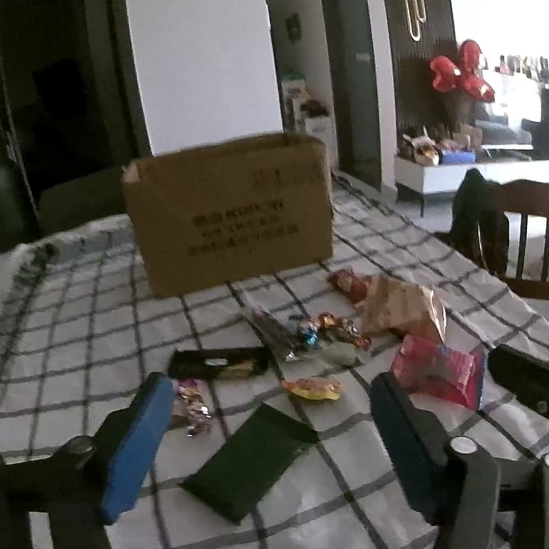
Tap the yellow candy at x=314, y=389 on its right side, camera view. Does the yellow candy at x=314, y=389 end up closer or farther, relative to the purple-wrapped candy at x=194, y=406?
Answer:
Closer.
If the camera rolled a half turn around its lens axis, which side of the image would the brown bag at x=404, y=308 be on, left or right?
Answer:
Left.
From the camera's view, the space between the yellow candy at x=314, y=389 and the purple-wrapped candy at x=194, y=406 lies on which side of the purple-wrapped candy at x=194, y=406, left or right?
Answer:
Right.
